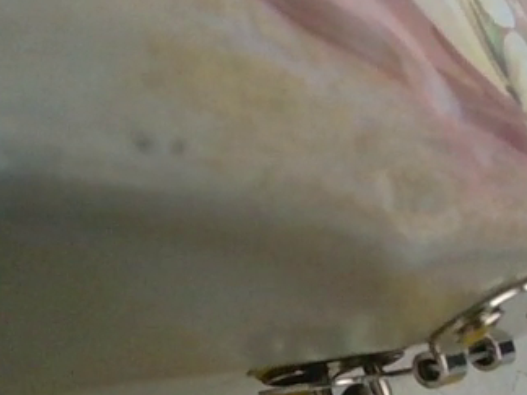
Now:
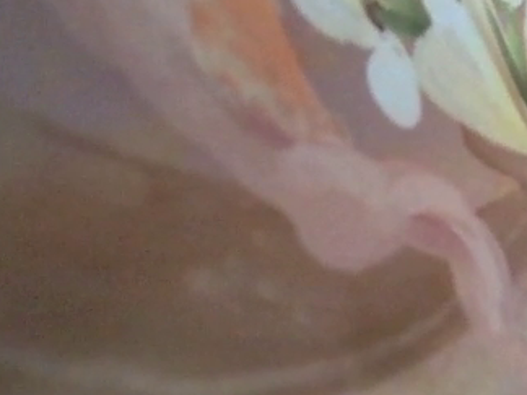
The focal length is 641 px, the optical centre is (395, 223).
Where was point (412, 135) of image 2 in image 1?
moved
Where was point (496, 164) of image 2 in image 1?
moved
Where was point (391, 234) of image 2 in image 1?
moved
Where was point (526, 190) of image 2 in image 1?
moved
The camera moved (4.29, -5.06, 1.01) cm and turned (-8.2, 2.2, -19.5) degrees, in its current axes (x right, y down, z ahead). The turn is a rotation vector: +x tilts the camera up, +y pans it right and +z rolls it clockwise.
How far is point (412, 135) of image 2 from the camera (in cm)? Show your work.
Same point in image 1: it moved, so can't triangulate
Depth by eye ≈ 6.5 cm
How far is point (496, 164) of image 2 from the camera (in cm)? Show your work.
Same point in image 1: it moved, so can't triangulate
Depth by eye ≈ 7.3 cm
